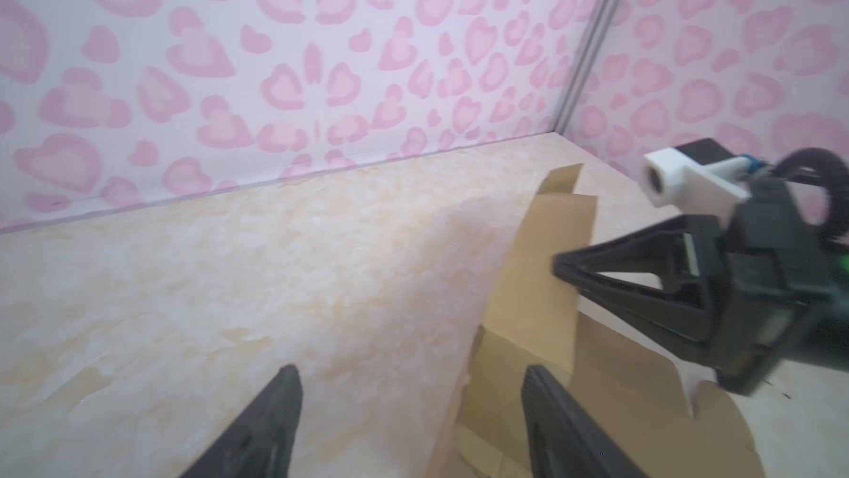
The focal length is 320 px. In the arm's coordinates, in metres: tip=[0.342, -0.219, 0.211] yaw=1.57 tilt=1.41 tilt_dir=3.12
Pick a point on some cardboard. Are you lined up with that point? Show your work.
Cardboard: at (620, 378)
Where the gripper would land, going straight down: below the picture
Error right in the picture ≈ 0.243 m
Error up in the picture ≈ 0.116 m
Picture right, in the arm's axes = (cos(yaw), sin(yaw)) = (cos(1.57), sin(1.57)) = (0.001, 1.000)
Picture up, in the arm's axes = (-sin(yaw), cos(yaw)) = (-1.000, 0.001)
Move = error right * picture right + error up * picture up = 0.243 * (0.001, 1.000) + 0.116 * (-1.000, 0.001) = (-0.116, 0.243) m
Goal = tip + move = (0.342, -0.219) + (-0.116, 0.243) = (0.226, 0.024) m
Distance to move = sqrt((-0.116)^2 + 0.243^2) = 0.269 m
Lined up (within 0.02 m)? 0.269 >= 0.02, so no
